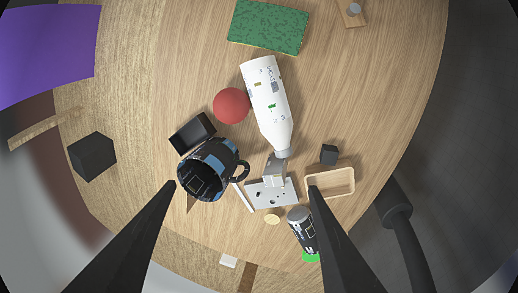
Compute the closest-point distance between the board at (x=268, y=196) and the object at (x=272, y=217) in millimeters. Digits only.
11

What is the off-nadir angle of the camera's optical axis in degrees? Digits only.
28

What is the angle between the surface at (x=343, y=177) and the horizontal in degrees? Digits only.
0

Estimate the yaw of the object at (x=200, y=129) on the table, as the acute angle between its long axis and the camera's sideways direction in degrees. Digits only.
33

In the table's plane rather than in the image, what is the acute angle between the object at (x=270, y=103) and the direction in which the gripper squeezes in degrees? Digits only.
72

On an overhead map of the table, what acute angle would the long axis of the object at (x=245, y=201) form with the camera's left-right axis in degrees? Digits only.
63

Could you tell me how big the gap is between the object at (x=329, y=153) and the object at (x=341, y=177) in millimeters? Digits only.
5

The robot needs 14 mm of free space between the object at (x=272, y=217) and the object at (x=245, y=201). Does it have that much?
yes

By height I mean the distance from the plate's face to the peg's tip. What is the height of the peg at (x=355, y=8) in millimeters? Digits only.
22

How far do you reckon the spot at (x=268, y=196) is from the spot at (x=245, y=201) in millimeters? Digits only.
64

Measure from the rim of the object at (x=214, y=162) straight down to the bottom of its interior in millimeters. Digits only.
89

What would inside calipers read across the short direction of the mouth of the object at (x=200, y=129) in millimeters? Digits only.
42

